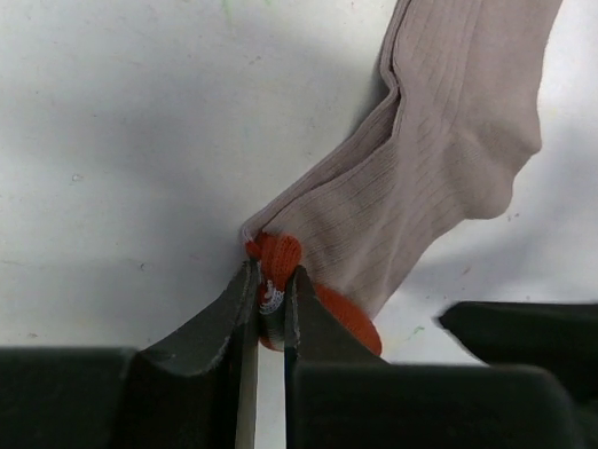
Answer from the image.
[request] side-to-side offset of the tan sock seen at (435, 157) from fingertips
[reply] Right by 6.5 cm.
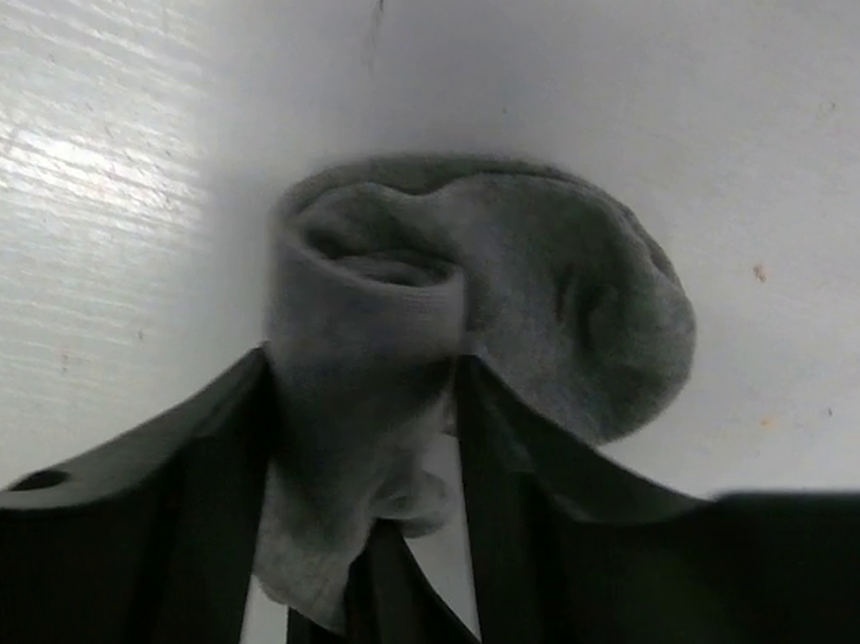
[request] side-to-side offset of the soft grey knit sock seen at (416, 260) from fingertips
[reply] Right by 1.1 cm.
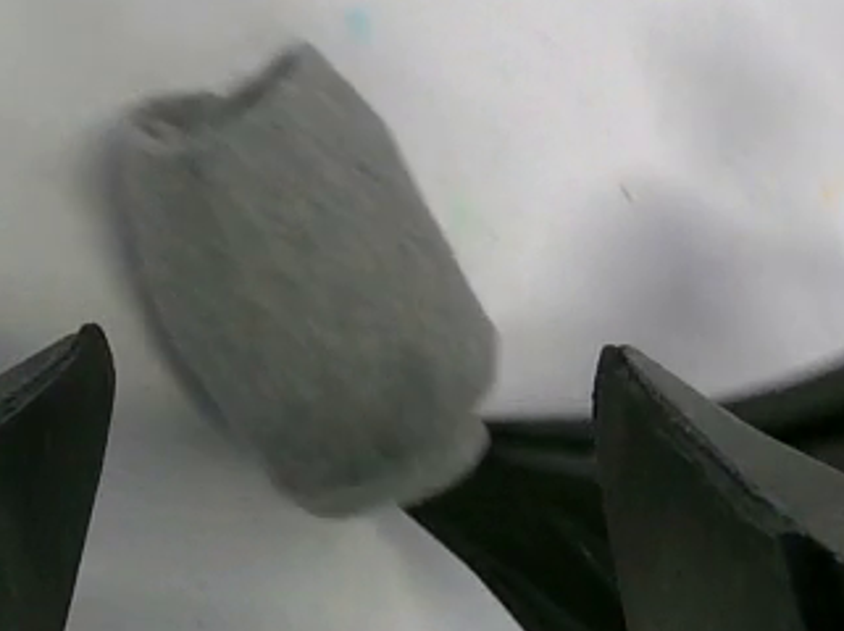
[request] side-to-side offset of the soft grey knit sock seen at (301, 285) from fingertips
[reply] Left by 1.1 cm.
